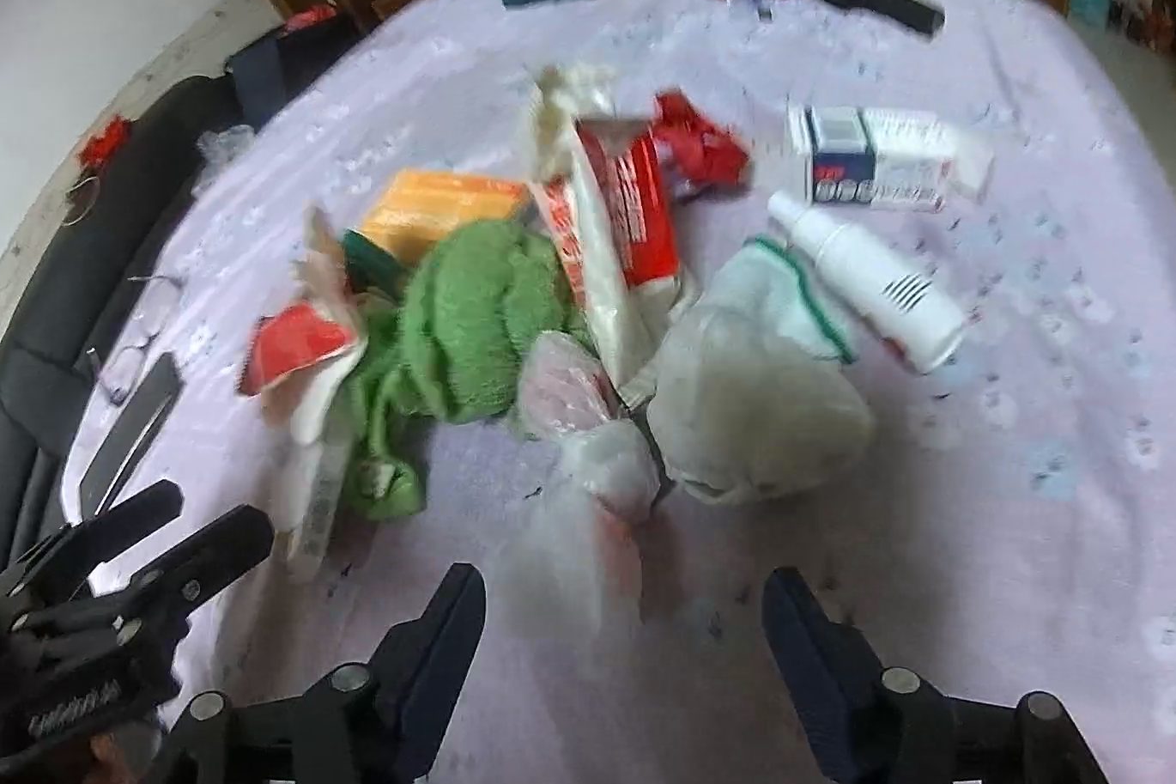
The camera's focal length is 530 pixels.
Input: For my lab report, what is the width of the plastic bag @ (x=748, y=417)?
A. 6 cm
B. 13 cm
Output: A
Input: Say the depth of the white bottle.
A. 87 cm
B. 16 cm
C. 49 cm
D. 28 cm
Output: B
